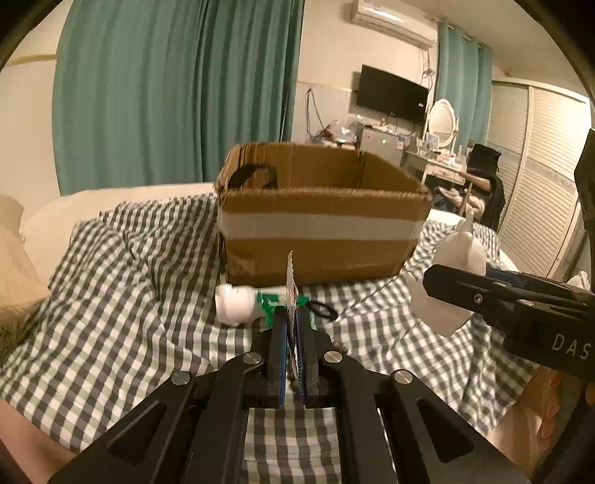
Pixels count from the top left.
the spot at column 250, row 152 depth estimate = 0.40 metres
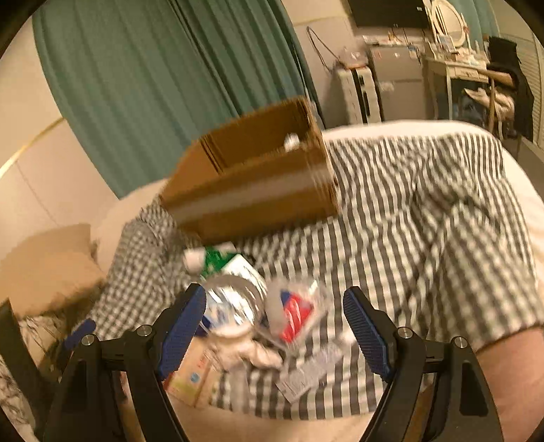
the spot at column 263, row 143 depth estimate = 0.48 metres
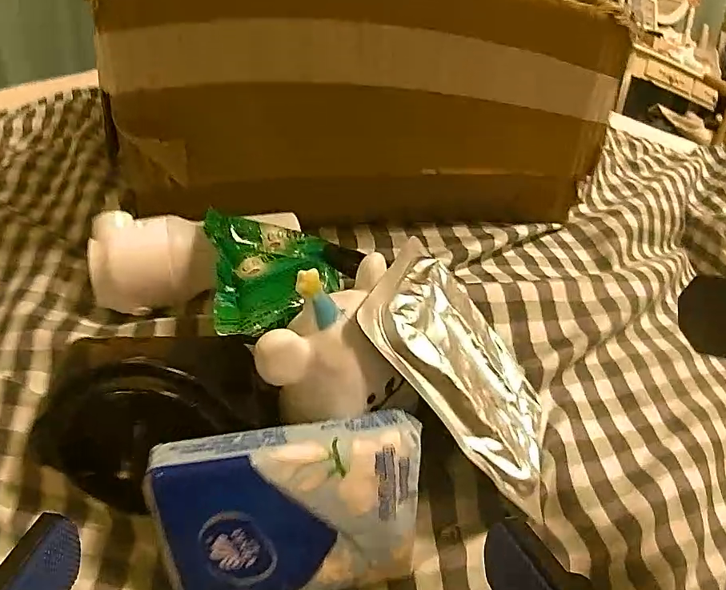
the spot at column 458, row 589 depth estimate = 0.14 metres
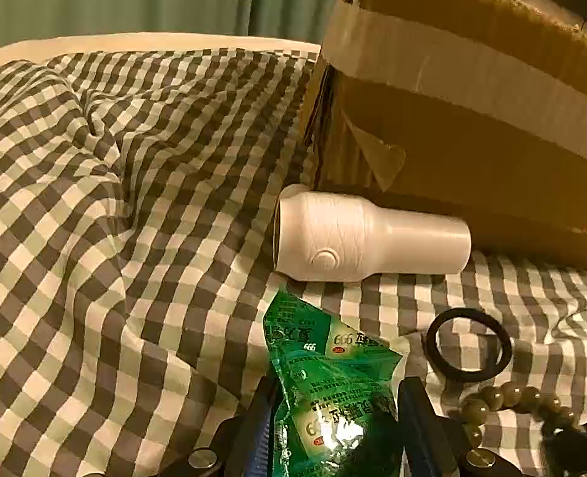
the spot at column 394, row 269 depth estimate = 0.18 metres
